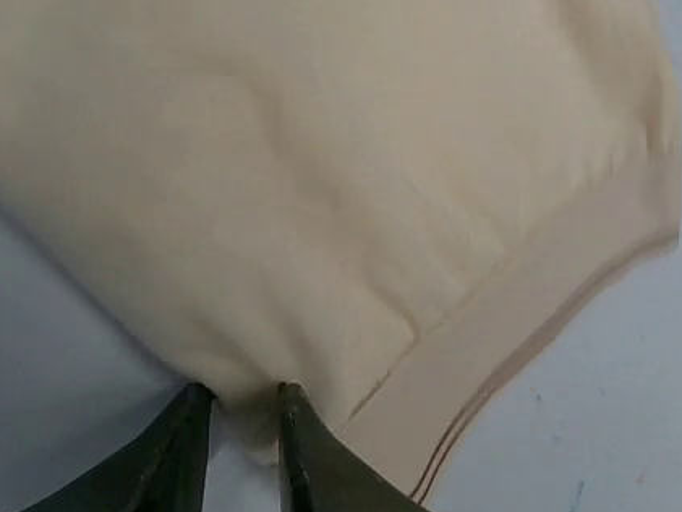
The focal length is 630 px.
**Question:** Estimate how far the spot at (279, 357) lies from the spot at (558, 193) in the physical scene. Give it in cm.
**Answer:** 10.1 cm.

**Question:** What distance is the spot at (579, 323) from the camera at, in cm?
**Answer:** 21.7 cm.

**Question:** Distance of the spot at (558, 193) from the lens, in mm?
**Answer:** 198 mm.

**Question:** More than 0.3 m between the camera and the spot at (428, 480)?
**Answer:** No.

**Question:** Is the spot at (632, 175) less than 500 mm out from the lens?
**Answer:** Yes.

